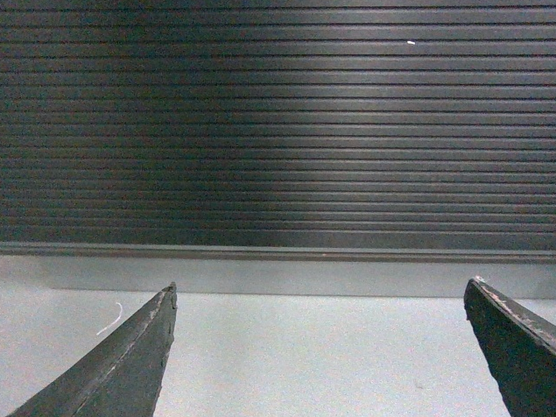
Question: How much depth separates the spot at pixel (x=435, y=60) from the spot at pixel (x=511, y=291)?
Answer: 193 mm

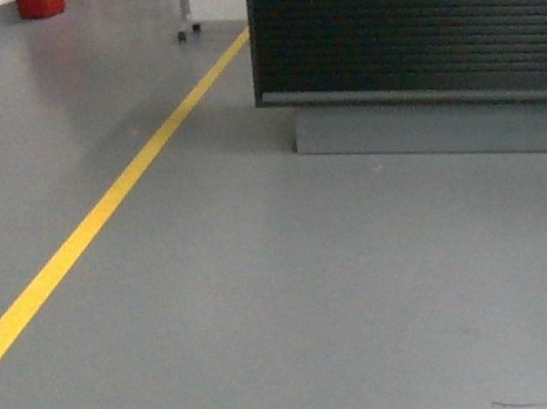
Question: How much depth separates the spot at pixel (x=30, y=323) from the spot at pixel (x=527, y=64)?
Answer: 381 mm

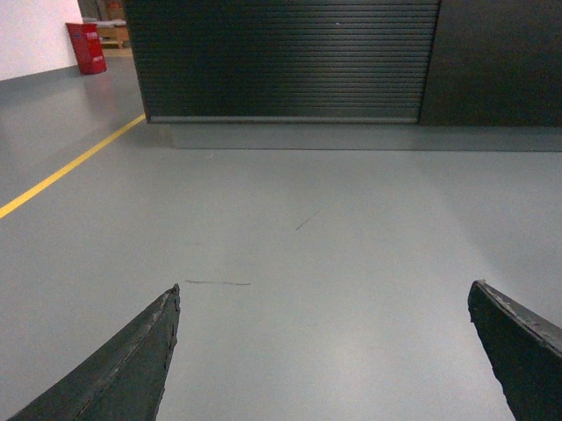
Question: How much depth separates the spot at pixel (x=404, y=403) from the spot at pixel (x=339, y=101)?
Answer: 913 mm

